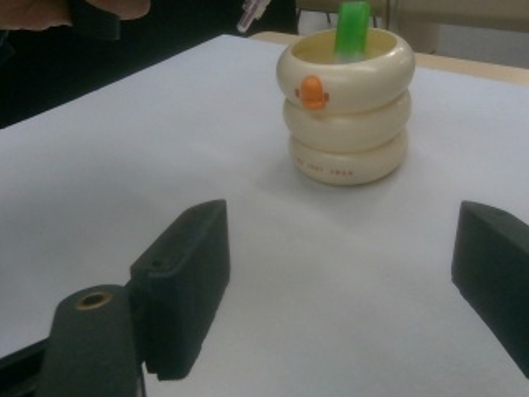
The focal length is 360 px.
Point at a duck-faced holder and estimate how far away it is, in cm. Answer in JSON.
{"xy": [346, 110], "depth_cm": 24.3}
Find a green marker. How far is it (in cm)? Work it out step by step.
Position in the image: (349, 32)
Edges: (338, 30), (366, 34)
Size in pixels = sqrt((366 - 338)^2 + (34 - 30)^2) = 28 px
Physical size ≈ 2.2 cm
Distance = focal length * physical size / size in pixels = 360 * 2.2 / 28 = 28.3 cm
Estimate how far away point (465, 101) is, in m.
0.380
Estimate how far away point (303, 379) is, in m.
0.185
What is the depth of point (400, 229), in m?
0.255
